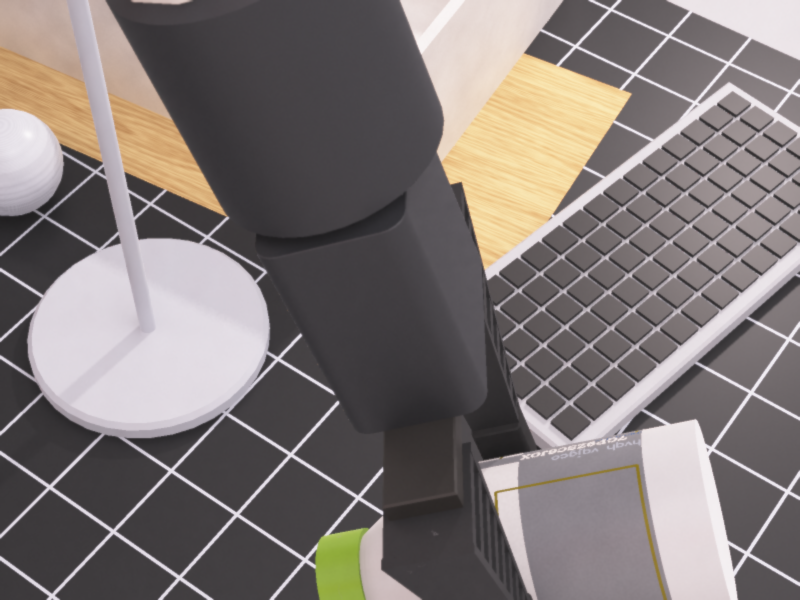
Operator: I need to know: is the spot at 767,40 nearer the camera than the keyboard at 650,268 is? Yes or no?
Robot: No
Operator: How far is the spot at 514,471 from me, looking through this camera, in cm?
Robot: Around 42.4 cm
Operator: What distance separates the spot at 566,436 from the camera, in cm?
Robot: Around 84.5 cm
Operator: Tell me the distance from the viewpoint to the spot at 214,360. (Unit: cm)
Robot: Around 87.8 cm
